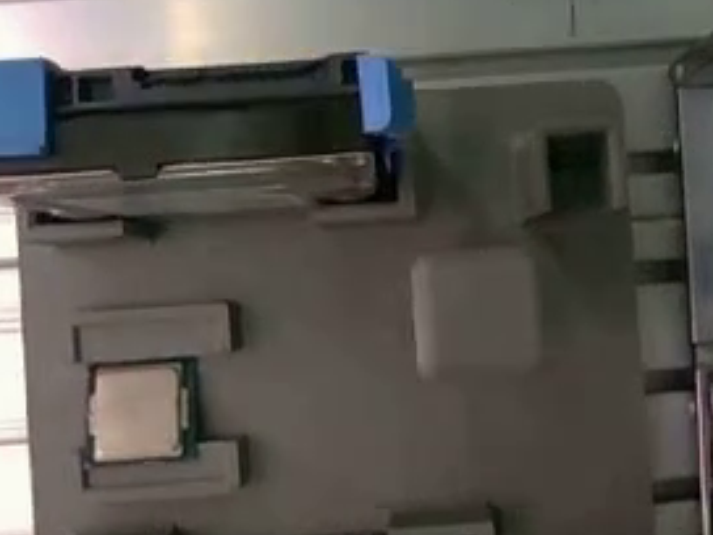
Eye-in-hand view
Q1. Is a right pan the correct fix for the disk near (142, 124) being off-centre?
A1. no

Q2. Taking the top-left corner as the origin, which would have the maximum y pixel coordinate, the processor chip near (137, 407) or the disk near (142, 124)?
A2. the processor chip

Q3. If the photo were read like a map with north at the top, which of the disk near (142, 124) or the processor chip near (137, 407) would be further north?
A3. the disk

